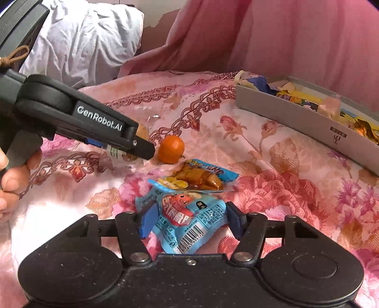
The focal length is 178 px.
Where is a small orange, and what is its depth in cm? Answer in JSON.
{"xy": [171, 149], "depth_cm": 21.4}
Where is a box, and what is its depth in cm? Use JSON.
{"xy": [296, 116], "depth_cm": 19.8}
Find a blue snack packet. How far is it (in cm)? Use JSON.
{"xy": [185, 218], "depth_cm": 12.6}
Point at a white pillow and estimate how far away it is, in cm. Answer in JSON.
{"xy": [83, 43], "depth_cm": 39.6}
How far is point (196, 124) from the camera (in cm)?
27.4
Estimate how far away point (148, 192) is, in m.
0.172
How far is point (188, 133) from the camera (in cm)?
26.5
